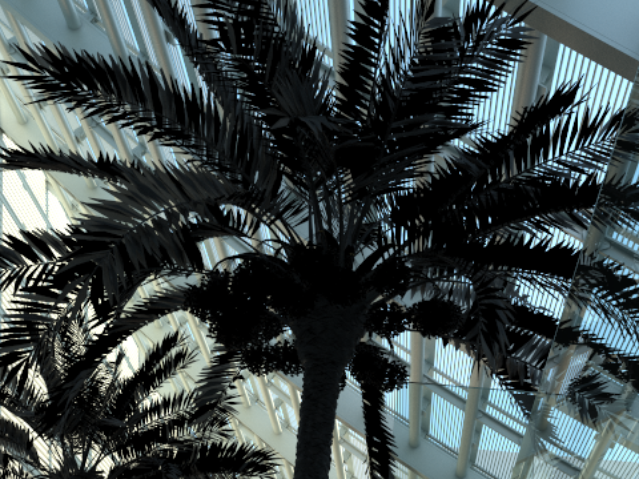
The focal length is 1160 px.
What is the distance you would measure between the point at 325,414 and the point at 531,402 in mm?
3719

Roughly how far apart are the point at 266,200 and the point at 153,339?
816 inches

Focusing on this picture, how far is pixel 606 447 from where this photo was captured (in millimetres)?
2333

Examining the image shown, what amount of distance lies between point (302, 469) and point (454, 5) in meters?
4.59

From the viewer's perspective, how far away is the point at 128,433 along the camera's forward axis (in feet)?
48.5

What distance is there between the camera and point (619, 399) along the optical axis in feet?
7.32

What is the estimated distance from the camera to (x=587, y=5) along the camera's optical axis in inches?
332

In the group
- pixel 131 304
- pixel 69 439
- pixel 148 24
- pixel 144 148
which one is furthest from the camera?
pixel 131 304

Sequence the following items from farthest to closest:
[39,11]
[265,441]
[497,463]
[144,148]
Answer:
1. [265,441]
2. [144,148]
3. [39,11]
4. [497,463]

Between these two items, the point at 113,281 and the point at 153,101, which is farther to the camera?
the point at 153,101

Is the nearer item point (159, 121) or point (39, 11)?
point (159, 121)

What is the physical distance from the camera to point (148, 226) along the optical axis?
21.7 ft

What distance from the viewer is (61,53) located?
26.6 feet

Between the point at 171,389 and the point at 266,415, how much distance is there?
765 cm

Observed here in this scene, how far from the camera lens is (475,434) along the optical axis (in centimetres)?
404

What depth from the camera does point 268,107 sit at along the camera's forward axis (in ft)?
23.9

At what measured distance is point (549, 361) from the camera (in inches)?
149

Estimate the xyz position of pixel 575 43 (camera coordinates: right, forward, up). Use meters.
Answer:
(1.80, 8.49, 1.35)

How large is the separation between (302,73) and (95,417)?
7520mm

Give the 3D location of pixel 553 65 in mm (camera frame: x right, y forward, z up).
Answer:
(1948, 10027, 1414)

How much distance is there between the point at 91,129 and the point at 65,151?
3.45m

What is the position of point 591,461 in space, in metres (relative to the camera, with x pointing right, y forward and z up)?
(0.61, 2.53, -0.49)

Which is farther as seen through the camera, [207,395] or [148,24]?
[148,24]
